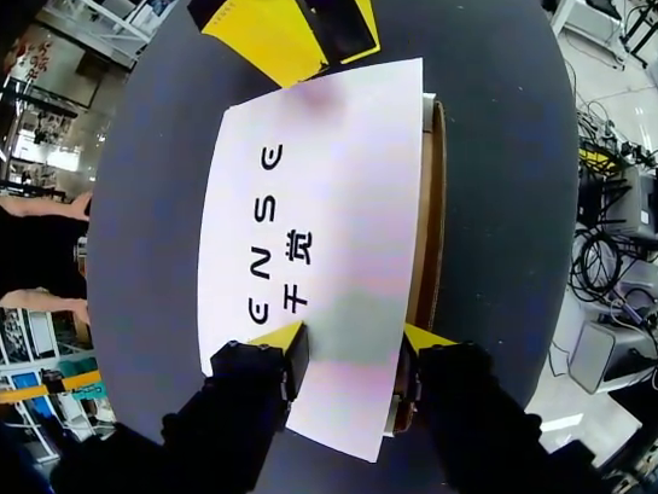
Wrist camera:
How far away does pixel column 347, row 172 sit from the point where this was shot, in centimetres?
~11.8 centimetres.
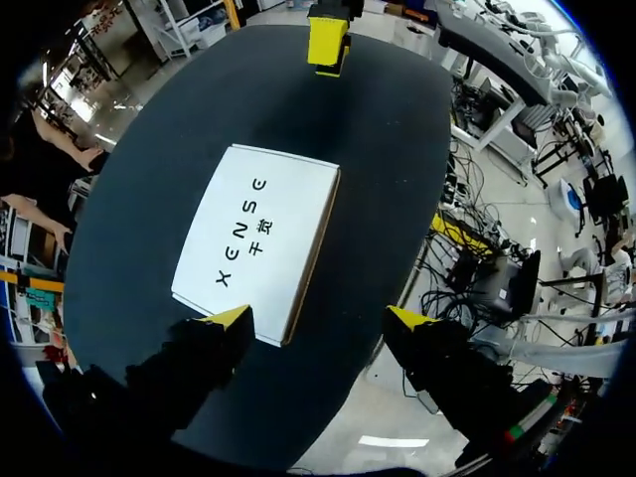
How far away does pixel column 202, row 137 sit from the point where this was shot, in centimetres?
~28.1 centimetres.
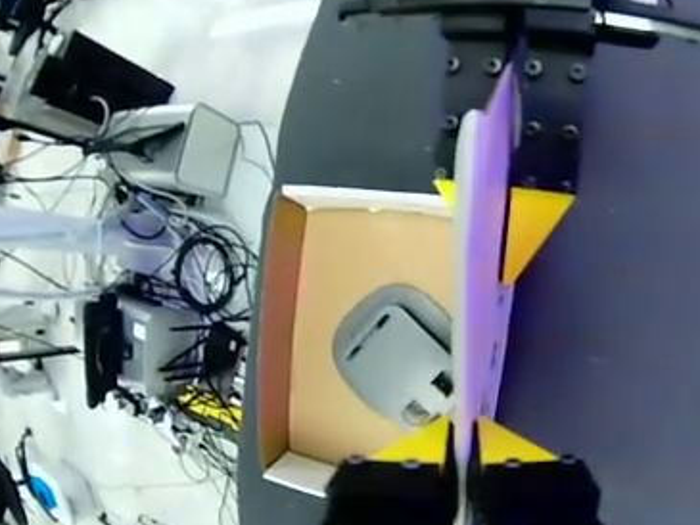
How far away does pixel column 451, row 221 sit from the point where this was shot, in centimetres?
~25.1 centimetres.
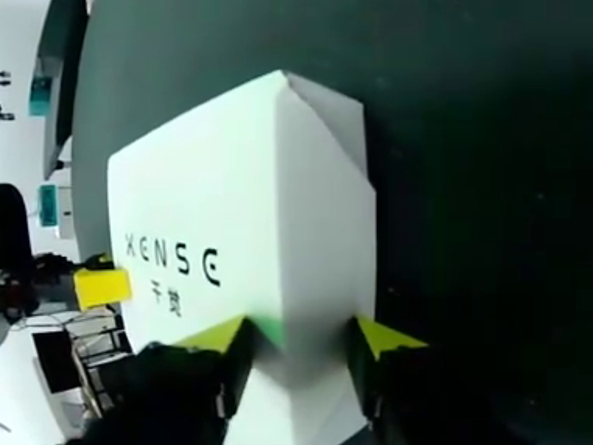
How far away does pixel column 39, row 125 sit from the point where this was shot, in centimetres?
~225.4 centimetres.
